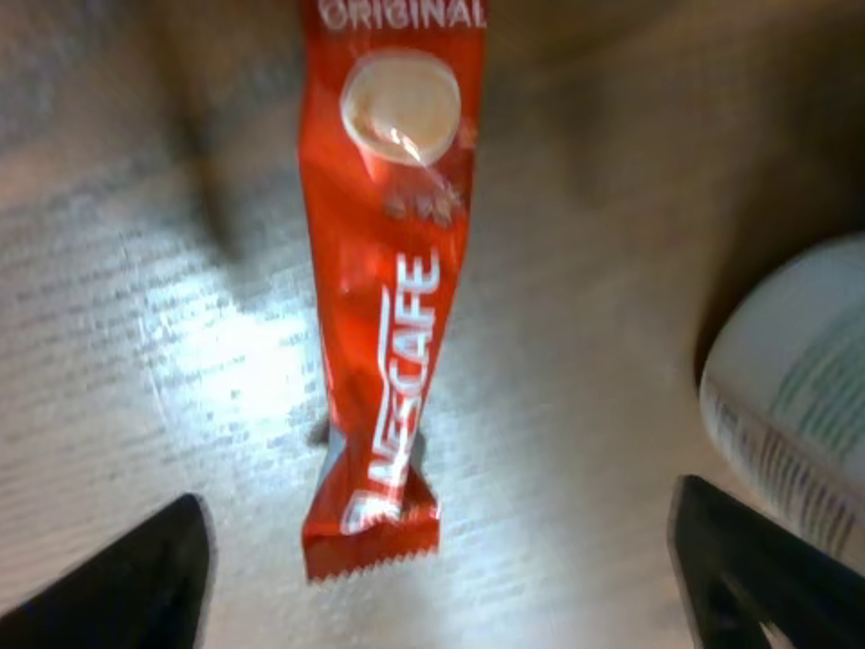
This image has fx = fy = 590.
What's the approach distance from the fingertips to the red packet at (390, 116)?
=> 1.2 centimetres
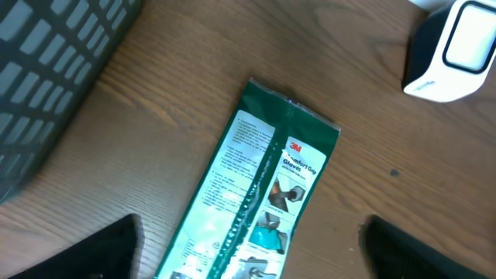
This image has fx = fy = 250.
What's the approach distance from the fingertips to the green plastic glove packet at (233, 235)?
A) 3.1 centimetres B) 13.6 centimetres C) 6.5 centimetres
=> B)
